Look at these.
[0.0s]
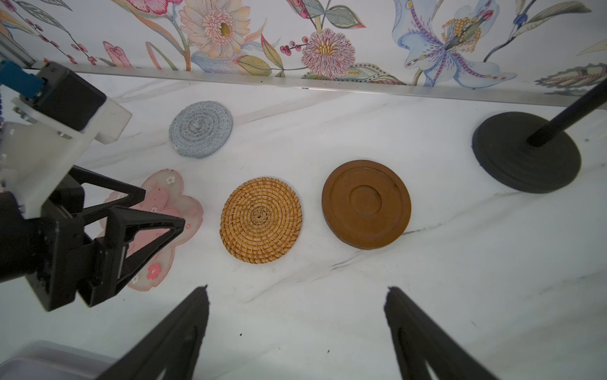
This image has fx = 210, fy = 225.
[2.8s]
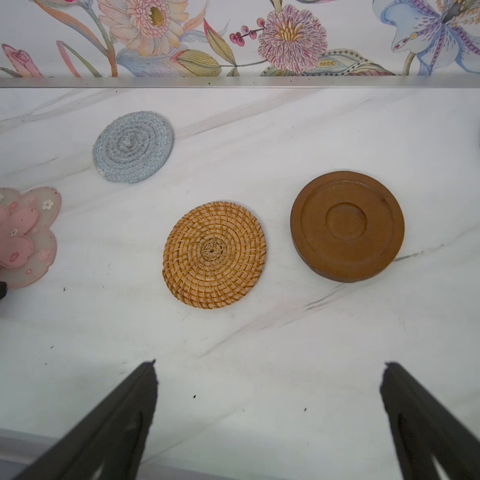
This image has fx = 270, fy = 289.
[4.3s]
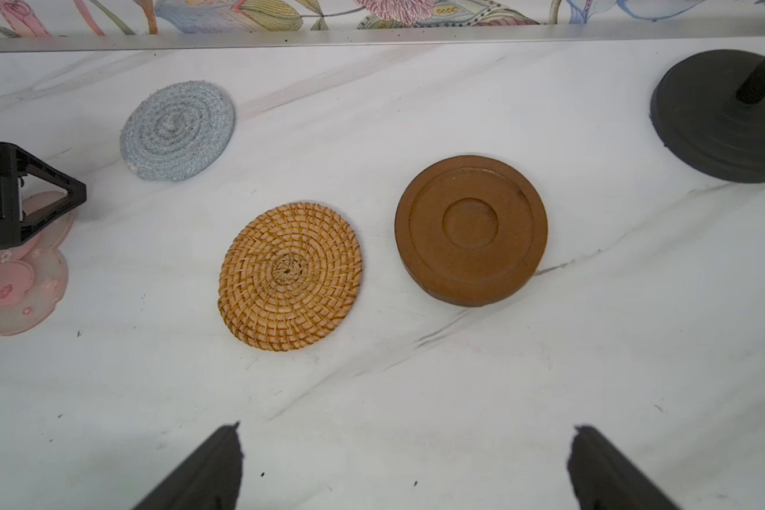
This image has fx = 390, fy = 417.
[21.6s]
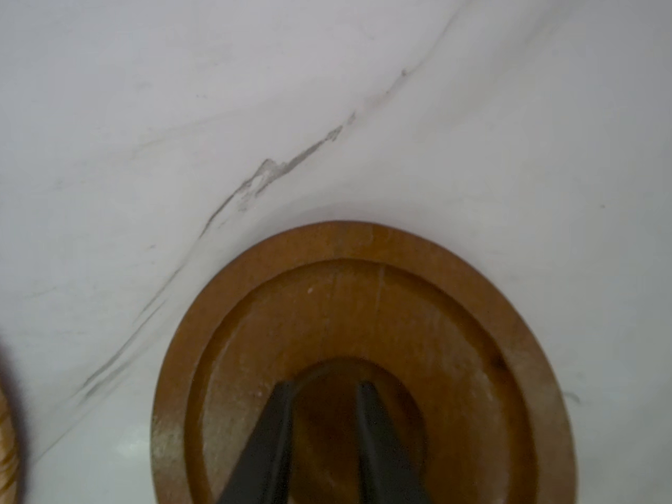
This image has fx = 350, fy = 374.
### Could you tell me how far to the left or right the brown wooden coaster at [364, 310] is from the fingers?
1.1 cm to the right

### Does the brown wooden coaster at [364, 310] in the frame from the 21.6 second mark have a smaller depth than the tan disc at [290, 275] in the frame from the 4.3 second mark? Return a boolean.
True

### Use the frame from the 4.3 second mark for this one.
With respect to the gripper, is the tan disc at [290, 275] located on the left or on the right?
Left

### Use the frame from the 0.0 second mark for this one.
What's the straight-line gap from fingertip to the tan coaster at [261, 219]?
18.7 cm

